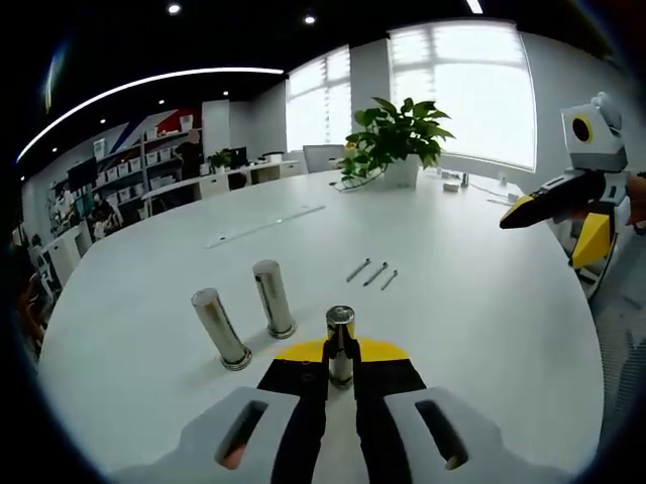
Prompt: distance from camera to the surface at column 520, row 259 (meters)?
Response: 0.252 meters

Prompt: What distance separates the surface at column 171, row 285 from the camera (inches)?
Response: 8.9 inches

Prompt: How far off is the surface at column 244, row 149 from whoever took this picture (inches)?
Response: 130.2 inches

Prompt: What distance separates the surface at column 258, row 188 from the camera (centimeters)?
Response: 87.2 centimeters

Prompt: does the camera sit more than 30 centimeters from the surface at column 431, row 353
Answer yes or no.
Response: no

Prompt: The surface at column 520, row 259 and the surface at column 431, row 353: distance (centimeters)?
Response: 25.9 centimeters

